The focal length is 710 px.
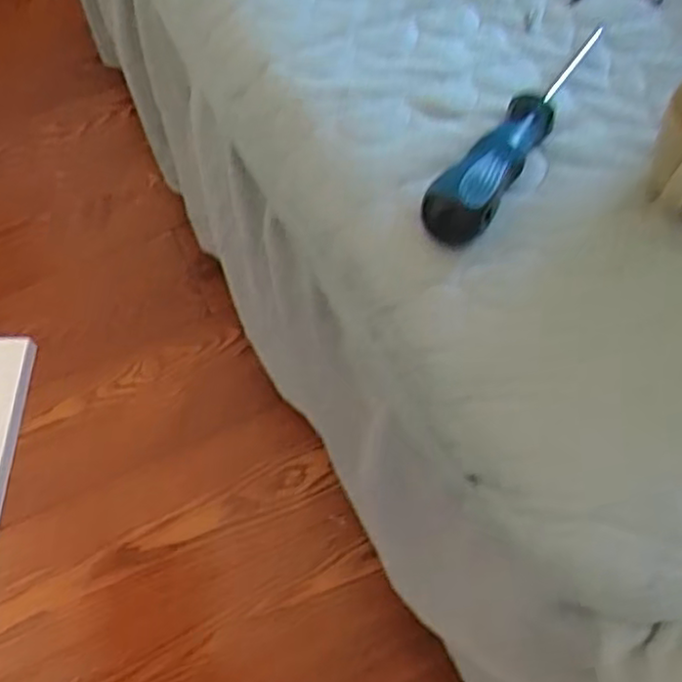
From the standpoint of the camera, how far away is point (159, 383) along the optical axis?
822 mm

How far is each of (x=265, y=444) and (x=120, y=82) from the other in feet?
1.93

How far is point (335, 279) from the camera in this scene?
15.87 inches

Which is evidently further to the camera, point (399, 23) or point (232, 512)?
point (232, 512)

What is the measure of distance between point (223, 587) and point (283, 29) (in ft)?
1.74

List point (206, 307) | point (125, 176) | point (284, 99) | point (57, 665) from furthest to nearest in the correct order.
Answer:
point (125, 176) > point (206, 307) > point (57, 665) > point (284, 99)

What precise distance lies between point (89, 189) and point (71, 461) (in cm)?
42.1

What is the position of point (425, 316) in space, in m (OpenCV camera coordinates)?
(0.041, -0.012, 0.344)

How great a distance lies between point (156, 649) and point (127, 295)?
425 millimetres

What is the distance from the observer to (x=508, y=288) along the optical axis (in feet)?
1.12

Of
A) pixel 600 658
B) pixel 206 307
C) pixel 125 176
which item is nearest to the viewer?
pixel 600 658

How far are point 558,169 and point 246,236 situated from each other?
27.9 centimetres

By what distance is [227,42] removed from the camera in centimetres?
47.2

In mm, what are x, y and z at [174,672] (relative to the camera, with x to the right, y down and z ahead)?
(-160, 319, 684)

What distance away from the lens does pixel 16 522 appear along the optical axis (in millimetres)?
760

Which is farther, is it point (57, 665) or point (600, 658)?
point (57, 665)

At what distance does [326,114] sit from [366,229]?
0.292ft

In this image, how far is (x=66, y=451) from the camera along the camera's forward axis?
0.79 m

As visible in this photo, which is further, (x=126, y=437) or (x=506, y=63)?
(x=126, y=437)

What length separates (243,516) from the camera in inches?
29.67

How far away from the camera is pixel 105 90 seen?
102.0cm

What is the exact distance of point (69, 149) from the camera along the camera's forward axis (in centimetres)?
103.2

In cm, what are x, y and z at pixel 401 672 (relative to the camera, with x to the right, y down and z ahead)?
(5.7, 31.4, 67.3)
